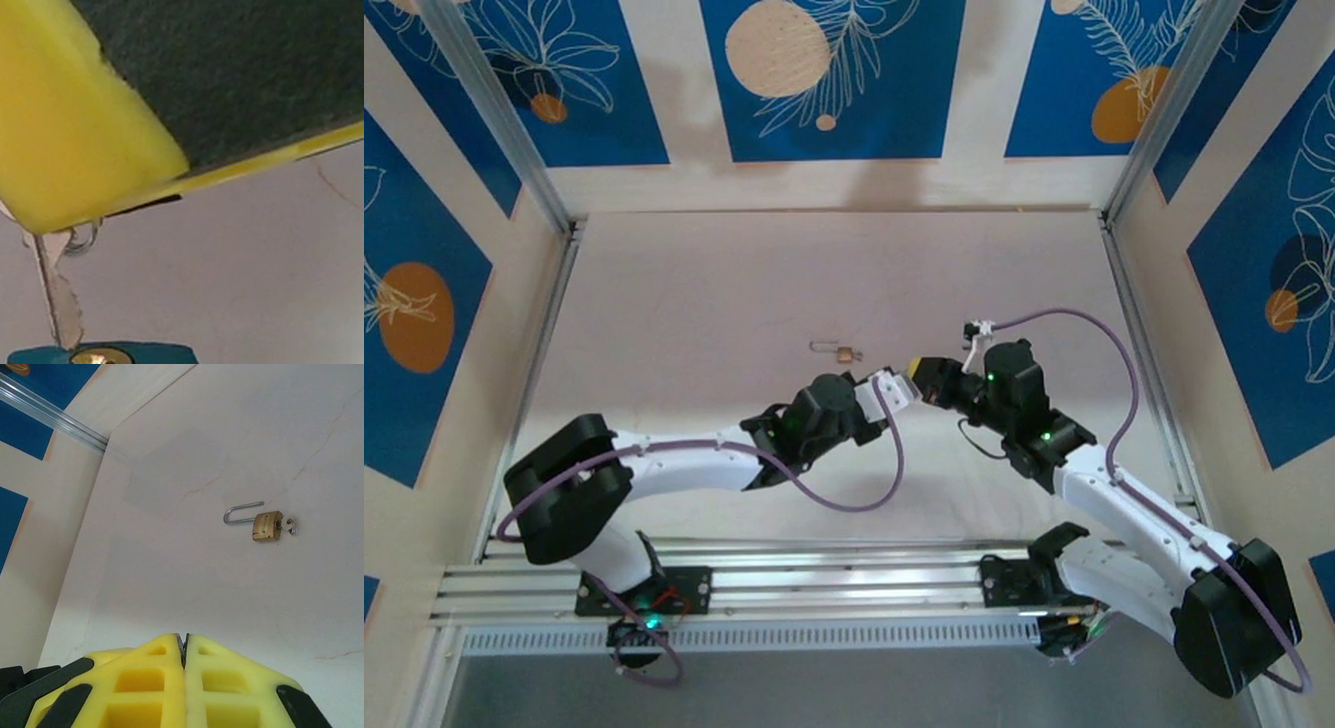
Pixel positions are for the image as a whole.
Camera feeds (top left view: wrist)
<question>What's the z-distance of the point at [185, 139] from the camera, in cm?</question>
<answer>5.3 centimetres</answer>
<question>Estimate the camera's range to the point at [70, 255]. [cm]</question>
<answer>33.3 centimetres</answer>
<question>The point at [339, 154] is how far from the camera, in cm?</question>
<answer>31.9 centimetres</answer>
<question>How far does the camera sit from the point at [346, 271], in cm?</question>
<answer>27.8 centimetres</answer>
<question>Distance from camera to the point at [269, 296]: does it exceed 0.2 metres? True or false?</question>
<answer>True</answer>
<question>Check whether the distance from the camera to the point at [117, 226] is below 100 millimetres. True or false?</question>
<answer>False</answer>
